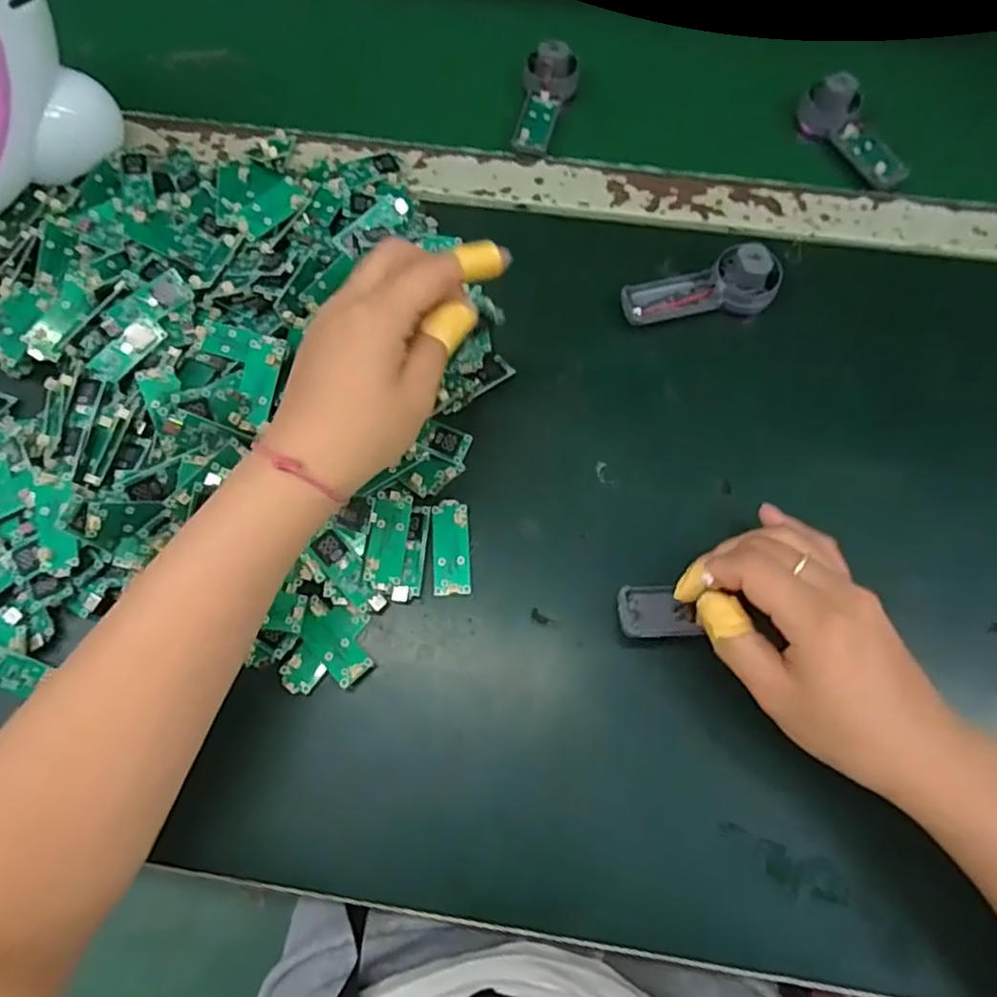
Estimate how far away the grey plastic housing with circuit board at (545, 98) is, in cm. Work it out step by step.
Opposite edges: (557, 40), (536, 156)
Actual span: about 8.1 cm
Span in pixels = sqrt((557 - 536)^2 + (156 - 40)^2) = 118 px
Focal length: about 660 px
Depth = focal length * actual span / span in pixels = 660 * 8.1 / 118 = 45.3 cm
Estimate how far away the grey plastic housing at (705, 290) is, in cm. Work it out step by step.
Opposite edges: (629, 323), (782, 266)
Actual span: about 9.6 cm
Span in pixels = sqrt((782 - 629)^2 + (323 - 266)^2) = 163 px
Depth = focal length * actual span / span in pixels = 660 * 9.6 / 163 = 38.9 cm
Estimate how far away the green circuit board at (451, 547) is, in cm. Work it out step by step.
Opposite edges: (449, 499), (452, 596)
Actual span: about 5.1 cm
Span in pixels = sqrt((452 - 449)^2 + (596 - 499)^2) = 97 px
Depth = focal length * actual span / span in pixels = 660 * 5.1 / 97 = 34.7 cm
